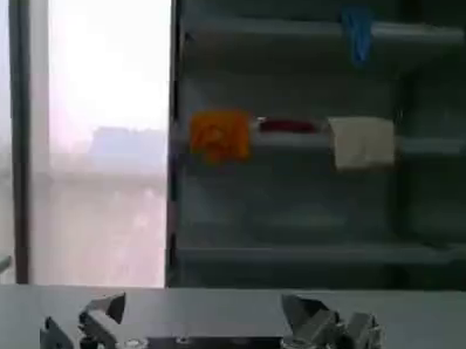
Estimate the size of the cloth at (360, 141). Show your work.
Actual size ~ 19.2 cm
Edge pixels: (334, 143), (393, 140)
Apparent size = sqrt((393 - 334)**2 + (143 - 140)**2) = 59 px
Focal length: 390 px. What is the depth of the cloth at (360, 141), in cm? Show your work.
Depth = focal length * actual size / apparent size = 390 * 19.2 / 59 = 126.9 cm
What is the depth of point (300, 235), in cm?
140.2
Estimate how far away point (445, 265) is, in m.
1.44
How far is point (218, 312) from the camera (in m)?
0.57
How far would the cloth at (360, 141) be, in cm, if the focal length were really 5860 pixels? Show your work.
Depth = focal length * actual size / apparent size = 5860 * 19.2 / 59 = 1907.0 cm
